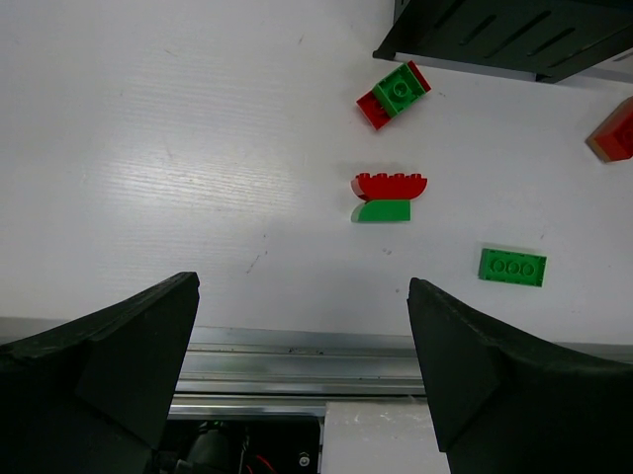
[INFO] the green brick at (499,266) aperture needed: 31mm
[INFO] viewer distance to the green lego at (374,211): 343mm
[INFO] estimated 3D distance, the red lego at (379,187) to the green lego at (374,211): 22mm
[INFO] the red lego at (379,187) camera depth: 341mm
